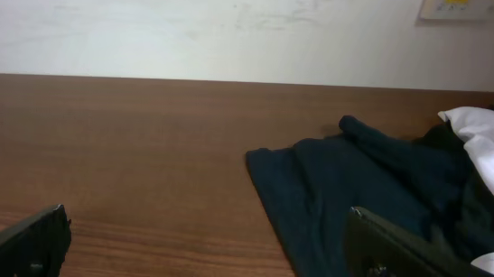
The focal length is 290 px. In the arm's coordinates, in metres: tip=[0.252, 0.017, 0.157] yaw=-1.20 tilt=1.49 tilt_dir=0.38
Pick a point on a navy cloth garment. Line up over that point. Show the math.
Navy cloth garment: at (401, 178)
Going straight down, the gripper lands: below the image
Gap right in the image ≈ 0.229 m
Gap up in the image ≈ 0.201 m
Image right, in the arm's axes = (cos(yaw), sin(yaw)) = (cos(-1.20), sin(-1.20)) = (0.362, -0.932)
Image up, in the arm's axes = (-sin(yaw), cos(yaw)) = (0.932, 0.362)
Move = gap right * image right + gap up * image up = 0.229 * (0.362, -0.932) + 0.201 * (0.932, 0.362) = (0.270, -0.141) m
Goal = tip + move = (0.252, 0.017) + (0.270, -0.141) = (0.522, -0.124) m
Length of the move = sqrt(0.270^2 + (-0.141)^2) = 0.305 m
Lined up to begin with (within 0.02 m)? 0.305 >= 0.02, so no
